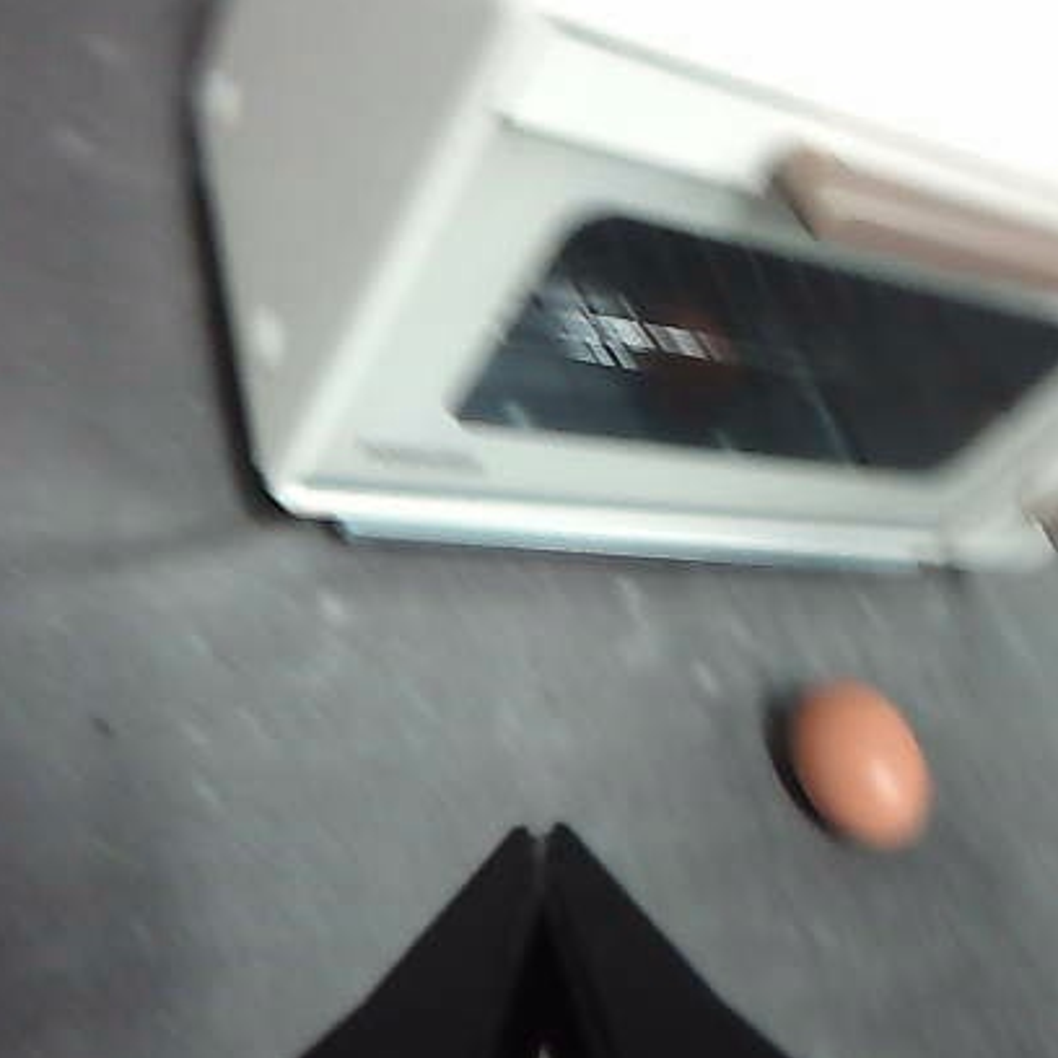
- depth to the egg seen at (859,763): 41.5 cm
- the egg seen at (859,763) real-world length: 6.3 cm
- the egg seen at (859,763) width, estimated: 4.4 cm
